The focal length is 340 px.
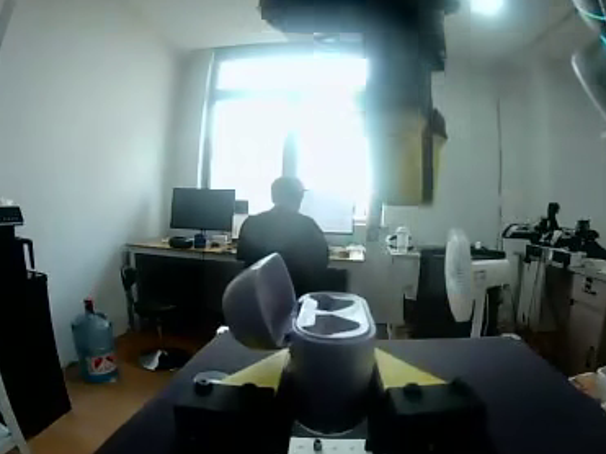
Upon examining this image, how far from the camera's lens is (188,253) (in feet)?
7.192

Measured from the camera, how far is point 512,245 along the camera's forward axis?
2.373m

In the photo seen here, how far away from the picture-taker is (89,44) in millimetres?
1706

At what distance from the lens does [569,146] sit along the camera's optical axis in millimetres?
2259

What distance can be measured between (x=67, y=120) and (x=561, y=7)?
3325 millimetres

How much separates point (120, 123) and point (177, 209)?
0.881 m

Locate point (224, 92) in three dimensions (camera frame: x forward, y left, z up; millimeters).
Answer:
(3032, 759, 1270)

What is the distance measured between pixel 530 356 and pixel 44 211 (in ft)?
7.350

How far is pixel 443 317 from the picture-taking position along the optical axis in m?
1.584

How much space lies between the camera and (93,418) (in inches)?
49.20

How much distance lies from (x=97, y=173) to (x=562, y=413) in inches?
100.26

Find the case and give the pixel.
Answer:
[332, 343]

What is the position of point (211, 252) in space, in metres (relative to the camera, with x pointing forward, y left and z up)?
(2.182, 0.596, -0.164)

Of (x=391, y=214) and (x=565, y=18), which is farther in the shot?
(x=391, y=214)

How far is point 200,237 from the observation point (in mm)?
2325

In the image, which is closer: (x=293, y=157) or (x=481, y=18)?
(x=481, y=18)

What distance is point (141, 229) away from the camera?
262.2 centimetres

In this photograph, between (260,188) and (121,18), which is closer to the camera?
(121,18)
